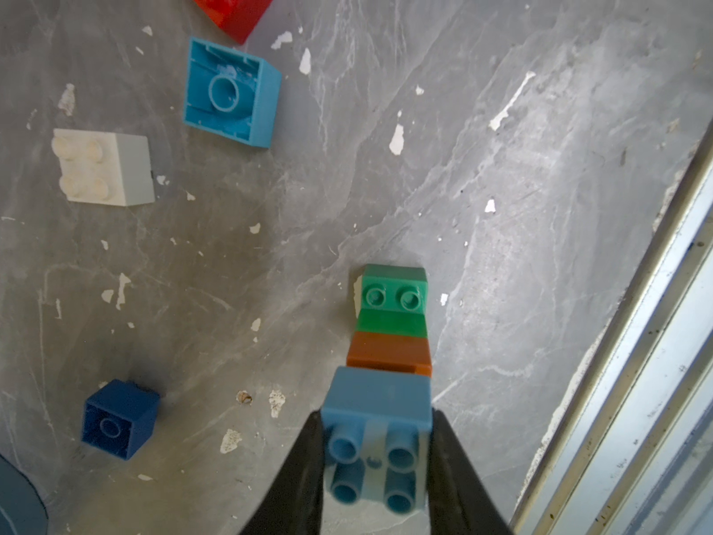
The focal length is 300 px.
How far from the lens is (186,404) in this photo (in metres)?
0.204

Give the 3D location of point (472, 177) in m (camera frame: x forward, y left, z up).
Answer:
(0.139, -0.056, 0.040)

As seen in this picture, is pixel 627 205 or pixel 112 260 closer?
pixel 627 205

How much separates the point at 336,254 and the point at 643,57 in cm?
15.6

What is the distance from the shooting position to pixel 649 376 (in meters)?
0.151

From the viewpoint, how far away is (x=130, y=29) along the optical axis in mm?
144

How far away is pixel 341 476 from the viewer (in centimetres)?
8.4

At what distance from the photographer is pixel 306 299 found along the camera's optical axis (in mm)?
170

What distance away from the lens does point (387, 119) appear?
138 millimetres

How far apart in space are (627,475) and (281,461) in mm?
213

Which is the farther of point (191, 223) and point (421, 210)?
point (191, 223)

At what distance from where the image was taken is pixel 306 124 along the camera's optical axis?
0.472 ft

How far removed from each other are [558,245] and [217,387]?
0.212 metres

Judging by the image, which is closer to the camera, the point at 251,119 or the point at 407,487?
the point at 407,487

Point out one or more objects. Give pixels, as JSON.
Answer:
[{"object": "orange-brown brick", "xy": [388, 355]}]

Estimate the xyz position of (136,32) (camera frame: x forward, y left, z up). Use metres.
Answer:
(0.144, 0.105, 0.105)

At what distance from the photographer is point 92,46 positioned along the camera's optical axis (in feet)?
0.490

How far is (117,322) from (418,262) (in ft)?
0.618
